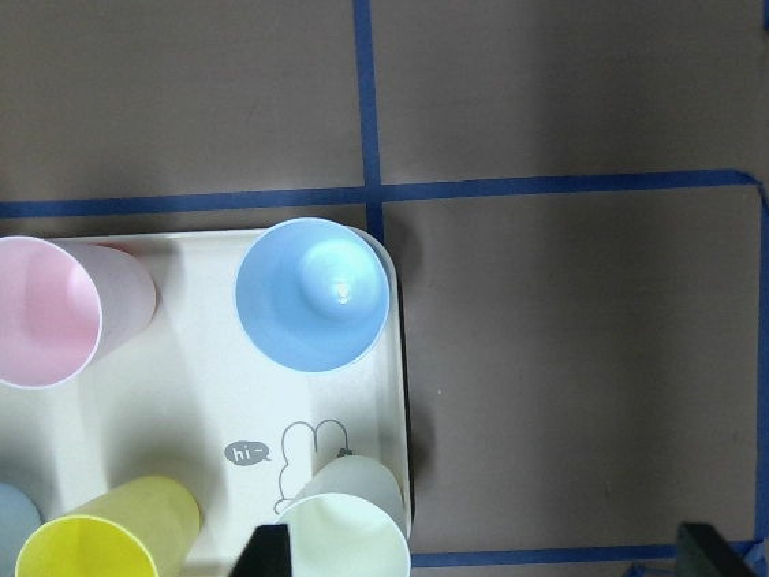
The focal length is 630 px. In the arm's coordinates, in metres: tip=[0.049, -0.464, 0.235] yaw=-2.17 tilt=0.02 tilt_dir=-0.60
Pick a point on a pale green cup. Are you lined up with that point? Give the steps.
Pale green cup: pixel (348, 561)
Going straight down, the gripper lands at: (463, 365)
Gap right in the picture ~ -0.073 m
Gap up in the picture ~ -0.115 m
Picture right, in the arm's axes = (cos(yaw), sin(yaw)) = (cos(-2.17), sin(-2.17)) = (-0.564, -0.826)
Picture up, in the arm's axes = (-sin(yaw), cos(yaw)) = (0.826, -0.564)
Move = gap right * picture right + gap up * picture up = -0.073 * (-0.564, -0.826) + (-0.115) * (0.826, -0.564) = (-0.054, 0.125) m
Target = tip + move = (0.049, -0.464) + (-0.054, 0.125) = (-0.005, -0.339) m
Length of the move = sqrt((-0.054)**2 + 0.125**2) = 0.136 m
Lined up (within 0.02 m)? 0.136 >= 0.02, so no
